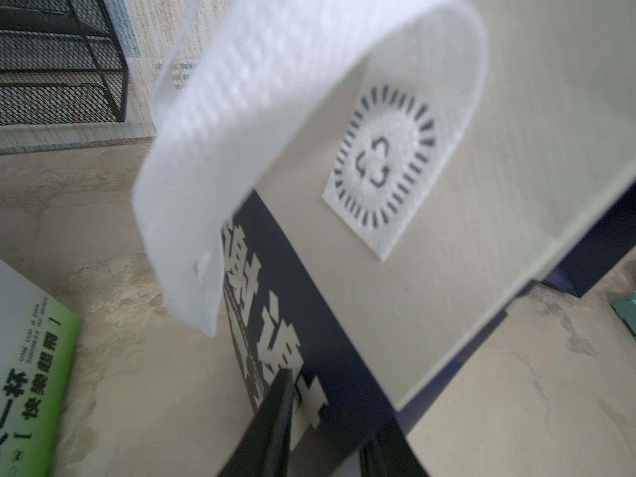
How far apart, point to point, are the spot at (142, 360) and the cream panel near (474, 215)? Reply in plain English.
Answer: Roughly 27.9 cm in a straight line.
Does the cream panel near (474, 215) fall at a range of less than 6 cm from the camera?
Answer: yes
Check whether the distance from the camera to the spot at (106, 18) exceeds 20 cm.
Answer: yes
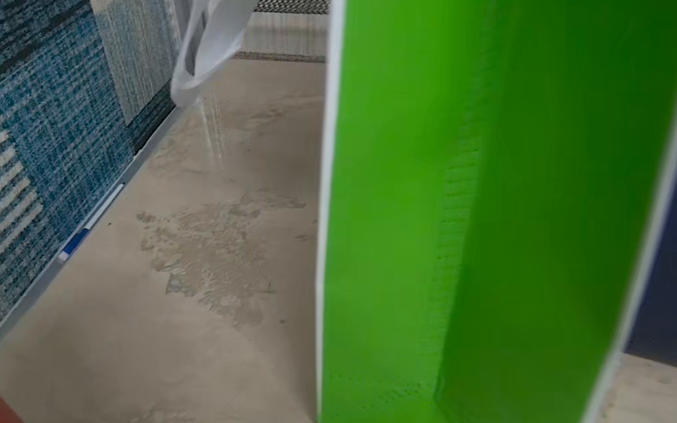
How far apart, point to point, are the spot at (233, 142) and the spot at (115, 5)? Reply in plain English.
Answer: Roughly 16.8 cm in a straight line.
Does the spot at (224, 413) fall at a range of less than 10 cm from the camera?
Answer: no
Check whether the distance from the camera to the spot at (439, 363) exceeds 50 cm.
Answer: no
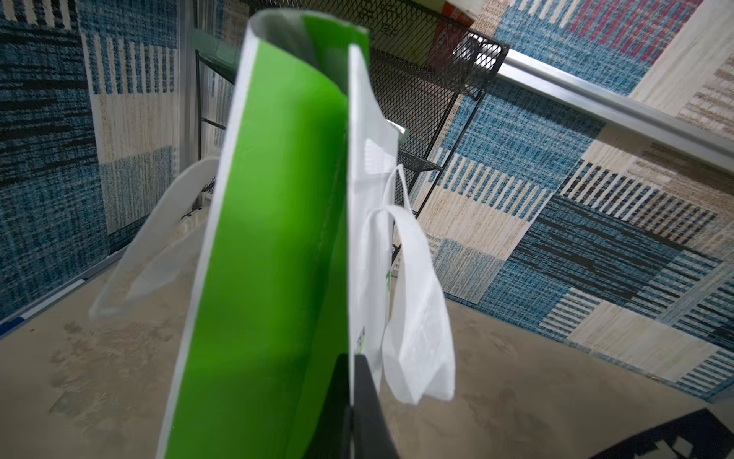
How far apart, point to point, are the spot at (551, 111) and the spot at (597, 340)? Reply in plain English.
Answer: Roughly 48.0 cm in a straight line.
Does the spot at (115, 331) fall at a range of less than 20 cm from the camera?
Answer: no
Check whether the distance from the camera to the spot at (540, 246) exceeds 20 cm.
Answer: yes
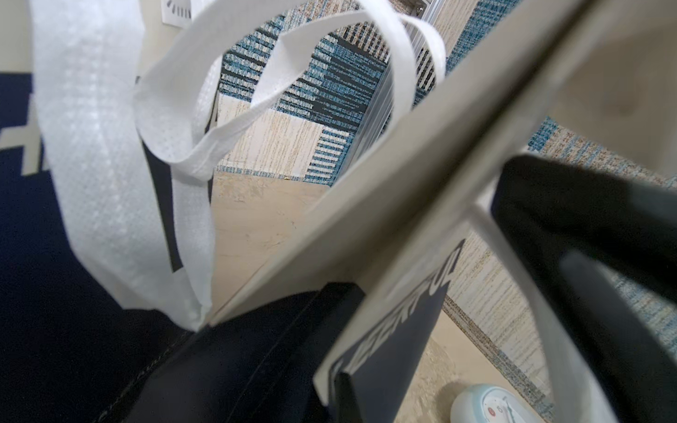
How far apart, point to point, are the spot at (151, 87) and the spot at (125, 129)? Reply in plain English.
Answer: Roughly 1.4 cm in a straight line.
Does the spot at (448, 18) fall at a range of less than 30 cm from the camera?
Answer: no
Check whether the distance from the camera to the spot at (301, 100) exceeds 100 cm.
Answer: no
